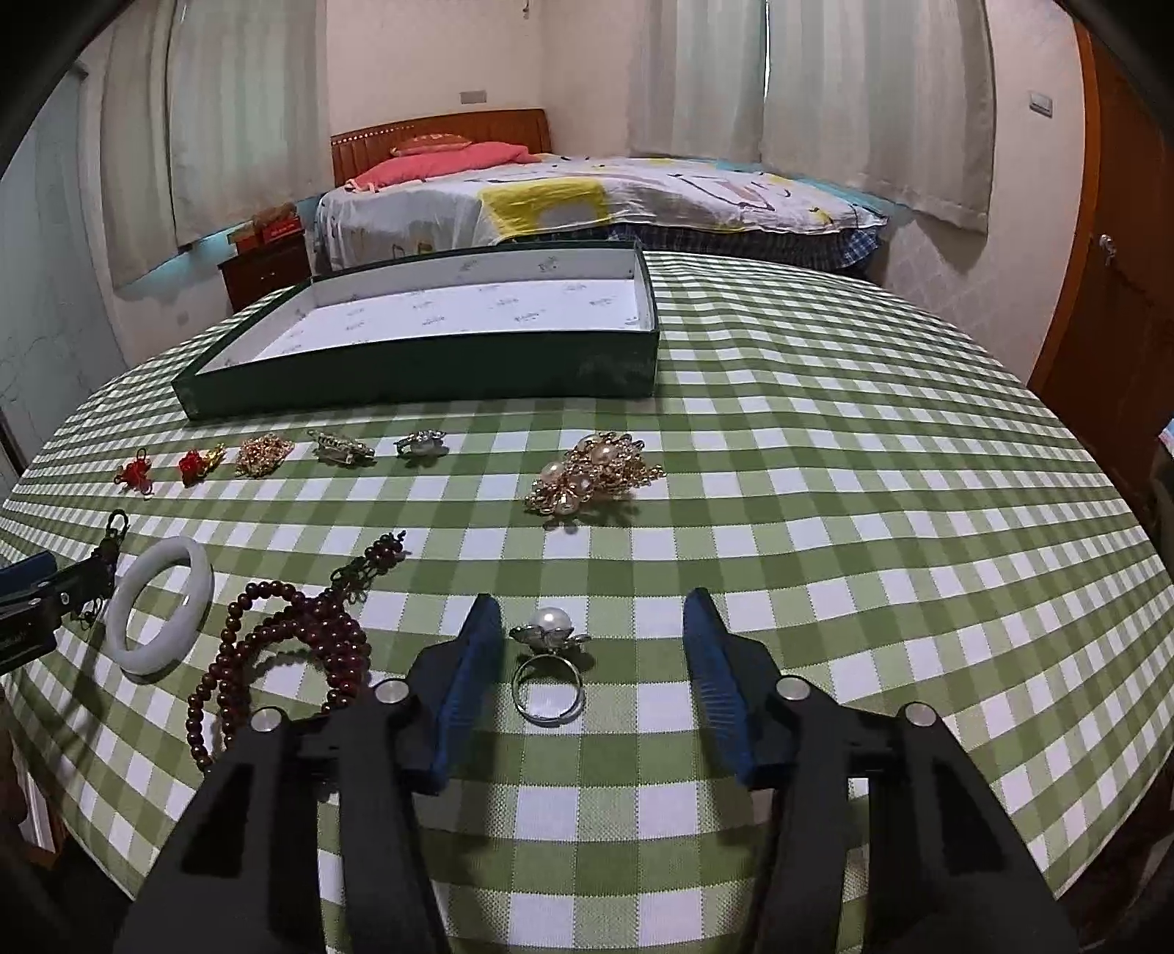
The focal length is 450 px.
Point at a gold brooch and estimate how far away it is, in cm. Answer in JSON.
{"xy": [605, 465], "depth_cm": 16.7}
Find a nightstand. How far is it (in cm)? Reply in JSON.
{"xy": [263, 269], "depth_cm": 151.0}
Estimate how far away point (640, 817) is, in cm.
8.6
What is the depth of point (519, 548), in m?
0.149
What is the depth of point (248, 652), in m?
0.106
